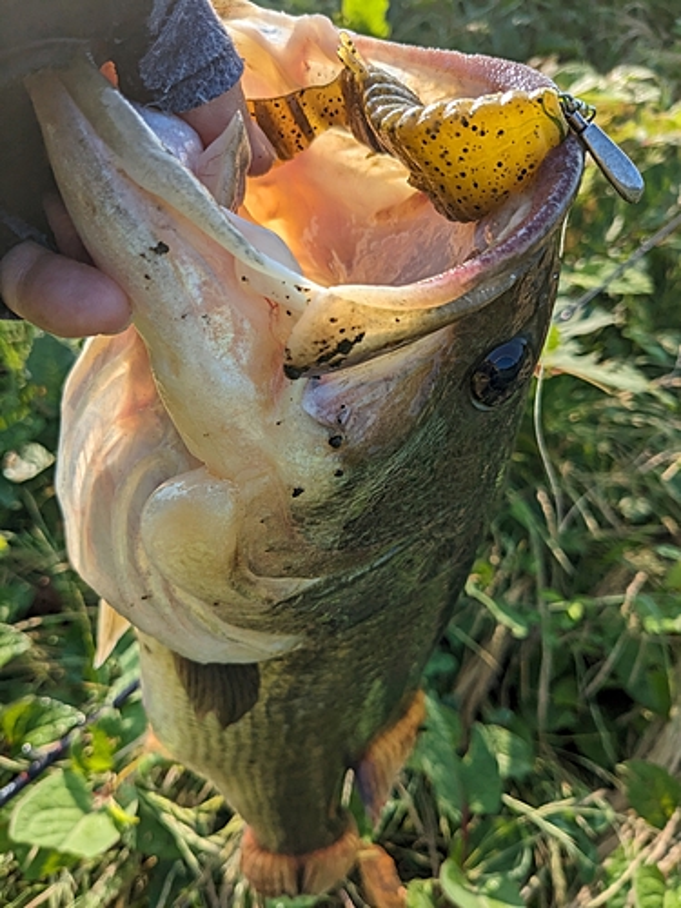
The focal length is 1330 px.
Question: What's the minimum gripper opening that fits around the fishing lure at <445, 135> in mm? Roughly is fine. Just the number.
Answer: 24

